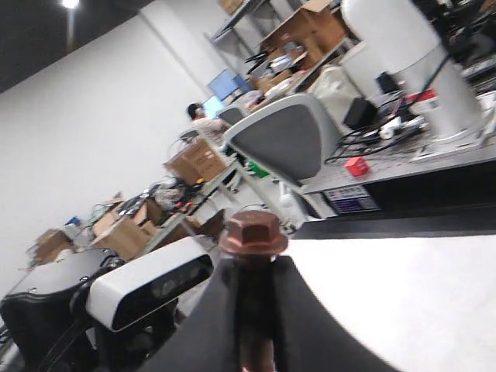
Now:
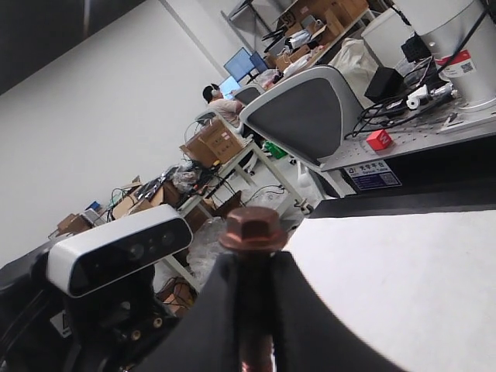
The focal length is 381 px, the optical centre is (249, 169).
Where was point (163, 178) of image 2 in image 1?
[145, 195]
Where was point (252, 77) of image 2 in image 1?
[235, 97]
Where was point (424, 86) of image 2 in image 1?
[397, 117]
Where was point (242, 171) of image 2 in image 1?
[225, 189]
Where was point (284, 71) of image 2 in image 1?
[266, 93]
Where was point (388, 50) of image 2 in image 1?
[365, 78]
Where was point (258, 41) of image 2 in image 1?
[241, 63]
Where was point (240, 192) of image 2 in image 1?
[223, 210]
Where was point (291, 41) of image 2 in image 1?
[273, 65]
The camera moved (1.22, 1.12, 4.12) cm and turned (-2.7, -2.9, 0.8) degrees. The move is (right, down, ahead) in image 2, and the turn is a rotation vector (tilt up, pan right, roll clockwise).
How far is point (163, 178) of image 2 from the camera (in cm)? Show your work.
Same point in image 1: (145, 195)
Lens distortion: small
Without the rotation = (145, 195) rotated by (2.7, 2.9, -0.8) degrees = (166, 178)
Disparity in x = 166 - 163 = 3 px, too small to triangulate
Depth ~ 251.3 cm
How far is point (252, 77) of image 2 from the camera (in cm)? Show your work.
Same point in image 1: (235, 97)
Lens distortion: small
Without the rotation = (235, 97) rotated by (2.7, 2.9, -0.8) degrees = (253, 78)
Disparity in x = 253 - 252 = 1 px, too small to triangulate
Depth ~ 458.7 cm
